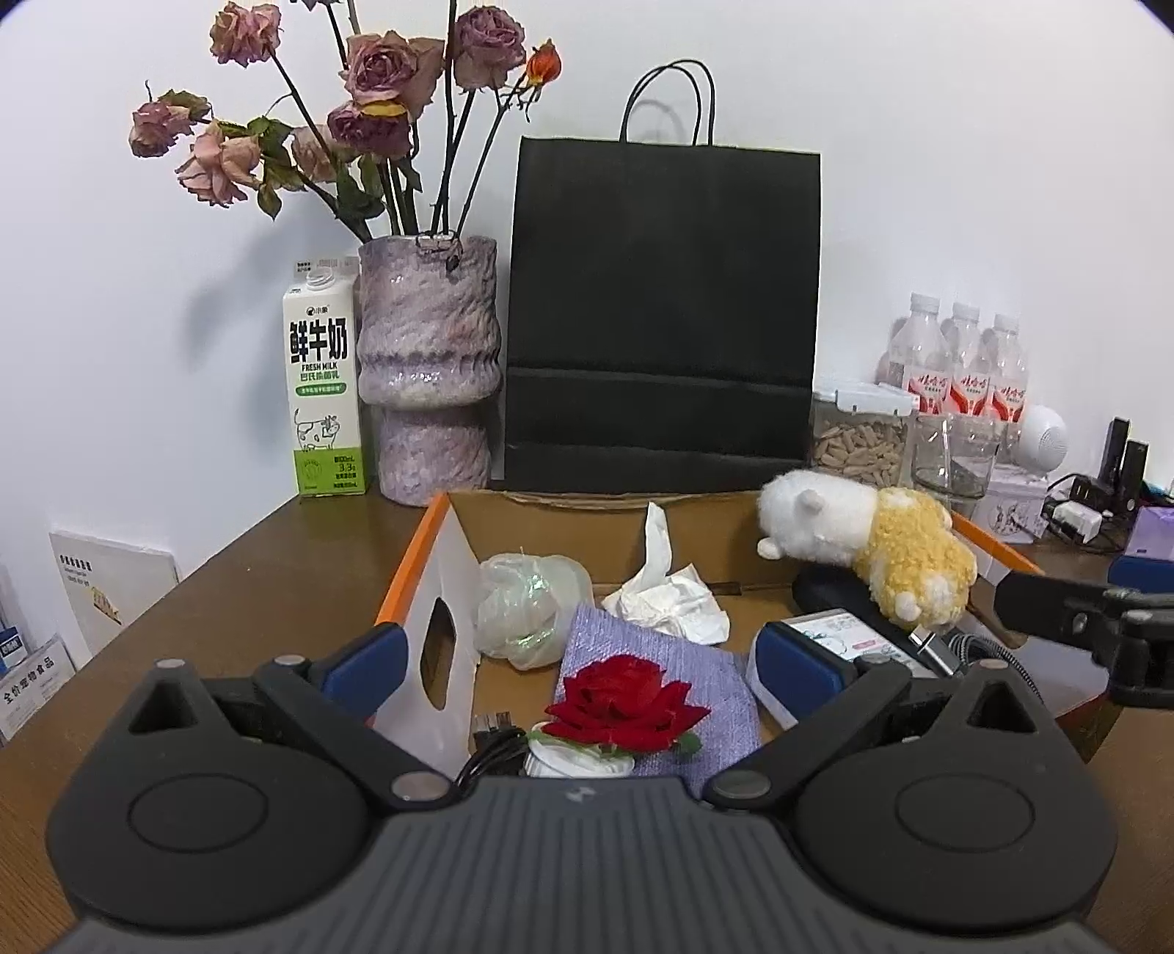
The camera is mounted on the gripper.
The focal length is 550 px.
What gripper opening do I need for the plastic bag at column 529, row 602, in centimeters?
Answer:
approx. 4.8 cm
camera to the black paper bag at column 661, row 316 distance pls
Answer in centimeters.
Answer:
approx. 42.5 cm
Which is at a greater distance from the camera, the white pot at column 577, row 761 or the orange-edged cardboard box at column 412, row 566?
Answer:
the orange-edged cardboard box
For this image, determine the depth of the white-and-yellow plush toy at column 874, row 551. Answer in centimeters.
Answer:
approx. 26.5 cm
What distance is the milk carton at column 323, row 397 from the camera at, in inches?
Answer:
approx. 18.9 in
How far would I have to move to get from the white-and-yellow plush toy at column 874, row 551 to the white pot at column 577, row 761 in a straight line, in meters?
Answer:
approx. 0.191 m
